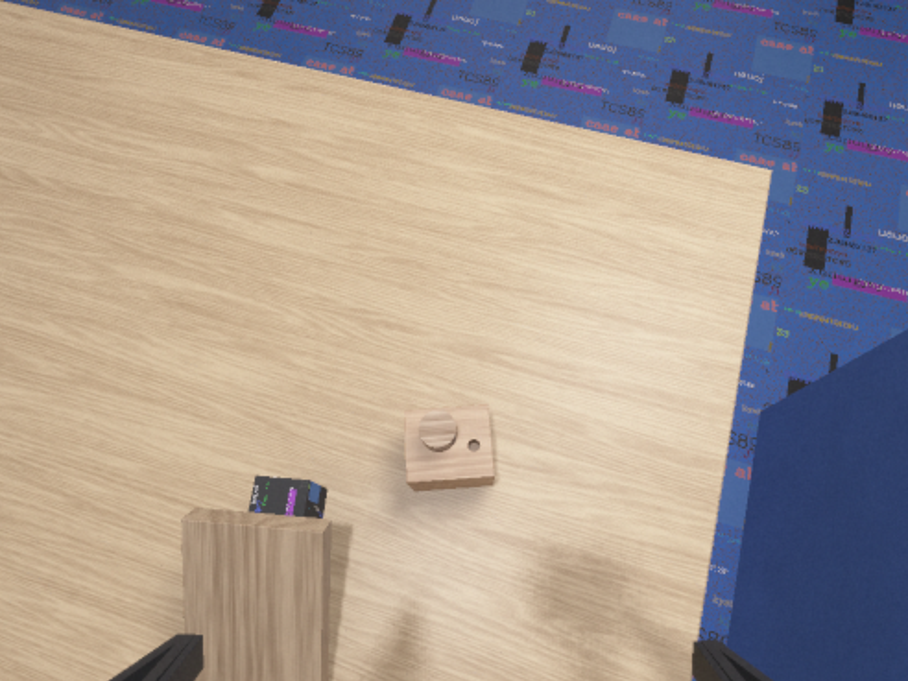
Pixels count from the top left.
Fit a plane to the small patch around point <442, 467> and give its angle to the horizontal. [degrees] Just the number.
0
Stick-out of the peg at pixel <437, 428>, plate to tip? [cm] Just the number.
2
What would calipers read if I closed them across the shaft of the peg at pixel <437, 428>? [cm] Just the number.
3
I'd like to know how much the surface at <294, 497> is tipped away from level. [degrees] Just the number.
0
